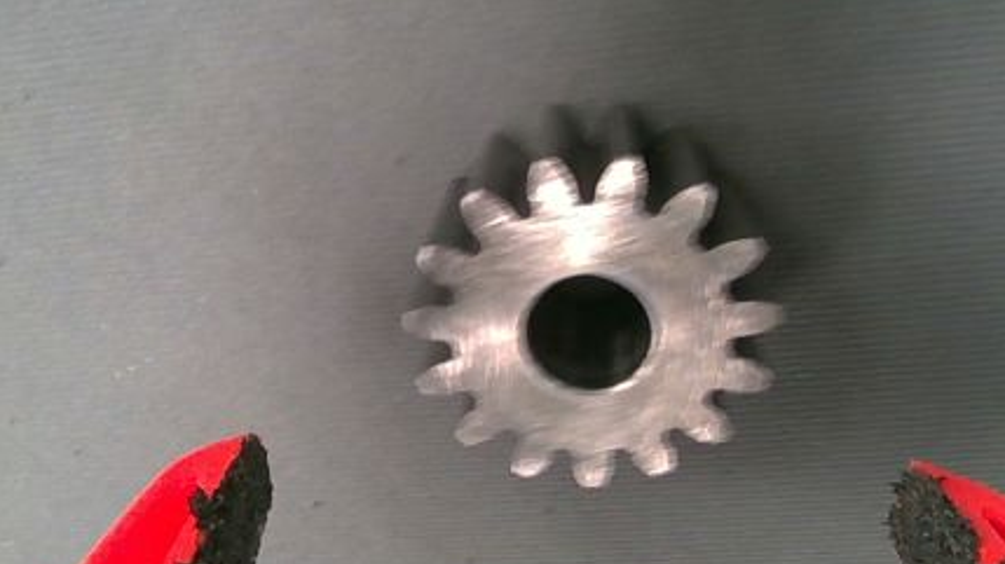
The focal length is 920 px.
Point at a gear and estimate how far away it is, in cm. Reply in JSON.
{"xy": [610, 265], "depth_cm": 10.2}
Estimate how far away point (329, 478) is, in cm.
14.5
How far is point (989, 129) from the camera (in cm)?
11.3
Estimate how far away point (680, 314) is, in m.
0.10
